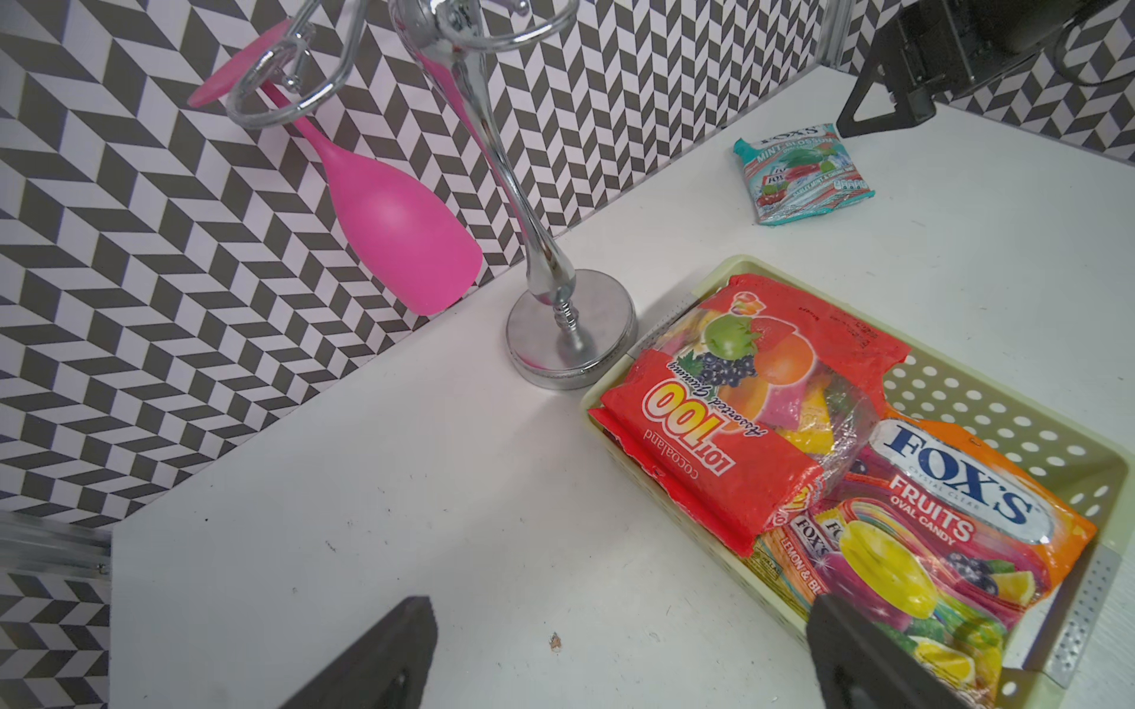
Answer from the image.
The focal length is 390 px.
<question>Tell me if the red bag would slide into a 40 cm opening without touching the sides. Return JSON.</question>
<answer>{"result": true}</answer>
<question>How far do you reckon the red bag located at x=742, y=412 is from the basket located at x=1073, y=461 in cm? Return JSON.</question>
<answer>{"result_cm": 21.6}</answer>
